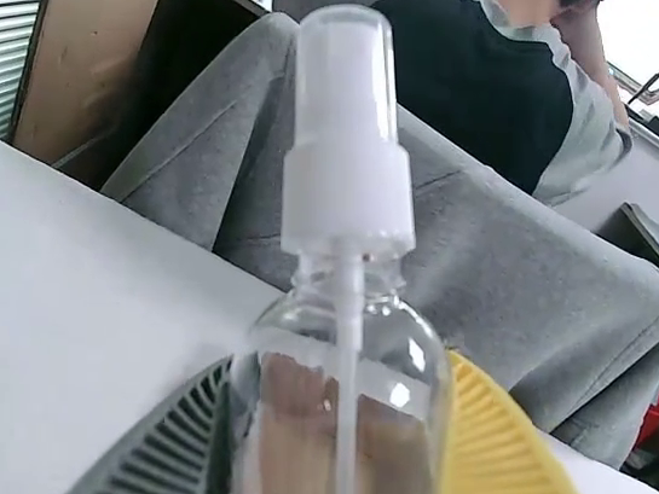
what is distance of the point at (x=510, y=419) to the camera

about 9.5 centimeters

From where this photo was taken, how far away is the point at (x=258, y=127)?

about 47.4 centimeters

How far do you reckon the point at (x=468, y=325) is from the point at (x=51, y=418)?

about 36.3 centimeters

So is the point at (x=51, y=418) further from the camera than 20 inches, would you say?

no

